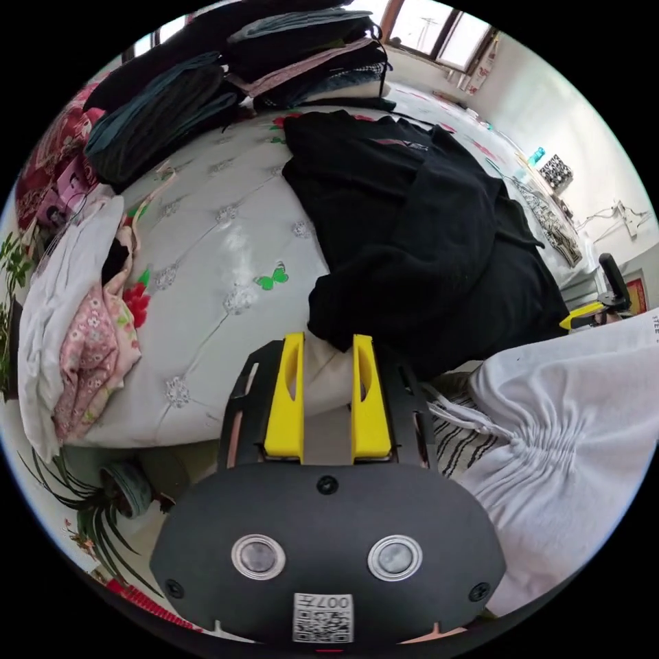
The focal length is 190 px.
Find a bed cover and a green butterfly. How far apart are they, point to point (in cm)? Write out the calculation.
Bed cover: at (227, 218), depth ~ 21.1 cm
Green butterfly: at (280, 275), depth ~ 20.0 cm
Difference in the image plane ~ 12.6 cm
Depth difference = 21.1 - 20.0 = 1.1 cm
Distance = sqrt(difference in the image plane**2 + depth difference**2) = sqrt(12.6**2 + 1.1**2) = 12.6 cm
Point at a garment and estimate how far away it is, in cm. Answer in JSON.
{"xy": [424, 250], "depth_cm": 20.7}
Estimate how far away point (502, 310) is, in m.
0.219
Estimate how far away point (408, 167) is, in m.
0.233
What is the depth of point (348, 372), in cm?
18.8
